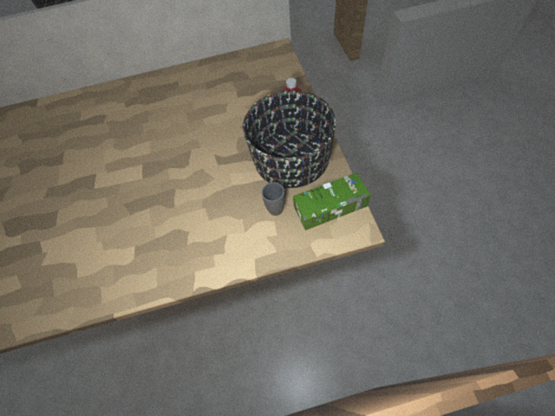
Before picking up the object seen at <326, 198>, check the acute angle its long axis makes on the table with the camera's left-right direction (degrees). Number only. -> 21
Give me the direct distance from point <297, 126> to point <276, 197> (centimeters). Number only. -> 28.8
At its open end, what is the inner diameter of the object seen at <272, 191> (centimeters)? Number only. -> 5.4
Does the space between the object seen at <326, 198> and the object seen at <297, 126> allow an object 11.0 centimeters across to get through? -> no
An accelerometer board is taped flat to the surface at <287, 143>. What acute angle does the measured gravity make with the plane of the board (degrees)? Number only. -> 90
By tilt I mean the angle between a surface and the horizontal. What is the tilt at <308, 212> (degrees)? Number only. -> 1
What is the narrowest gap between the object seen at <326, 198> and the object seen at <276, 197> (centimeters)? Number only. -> 2.2
